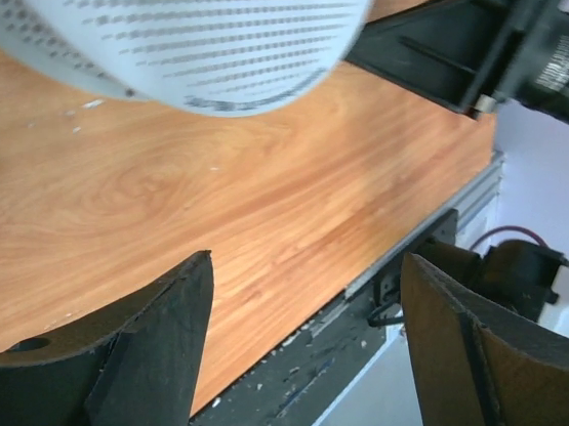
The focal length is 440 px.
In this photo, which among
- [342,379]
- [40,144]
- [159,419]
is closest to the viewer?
[159,419]

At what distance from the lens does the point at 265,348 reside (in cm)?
34.5

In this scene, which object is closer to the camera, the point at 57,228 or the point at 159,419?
the point at 159,419

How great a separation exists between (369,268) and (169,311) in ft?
1.19

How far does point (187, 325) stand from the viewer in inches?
4.60

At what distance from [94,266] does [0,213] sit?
0.05 m

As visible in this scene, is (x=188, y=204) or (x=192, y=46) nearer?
(x=192, y=46)

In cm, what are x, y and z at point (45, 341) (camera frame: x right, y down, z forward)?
(-4.1, 2.2, 7.8)

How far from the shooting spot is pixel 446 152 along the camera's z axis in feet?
1.72

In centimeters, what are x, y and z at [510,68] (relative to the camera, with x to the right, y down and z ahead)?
(12.7, -8.2, 24.1)

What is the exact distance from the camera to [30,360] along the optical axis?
0.202 ft

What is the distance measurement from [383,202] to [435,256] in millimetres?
110

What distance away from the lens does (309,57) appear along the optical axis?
0.20m

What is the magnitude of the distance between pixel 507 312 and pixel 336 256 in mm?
299

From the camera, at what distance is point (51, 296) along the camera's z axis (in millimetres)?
209

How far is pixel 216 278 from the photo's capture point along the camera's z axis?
28.7 centimetres

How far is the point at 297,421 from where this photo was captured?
1.317 ft

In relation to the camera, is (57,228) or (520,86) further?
(520,86)

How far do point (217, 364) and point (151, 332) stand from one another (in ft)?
0.76

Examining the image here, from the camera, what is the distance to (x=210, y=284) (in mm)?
145

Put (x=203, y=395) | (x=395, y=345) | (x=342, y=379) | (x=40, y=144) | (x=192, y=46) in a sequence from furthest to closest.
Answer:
(x=395, y=345)
(x=342, y=379)
(x=203, y=395)
(x=40, y=144)
(x=192, y=46)

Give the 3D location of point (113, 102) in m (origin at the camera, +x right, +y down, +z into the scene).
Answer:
(-0.078, -0.051, 0.207)

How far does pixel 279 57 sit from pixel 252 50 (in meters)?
0.02
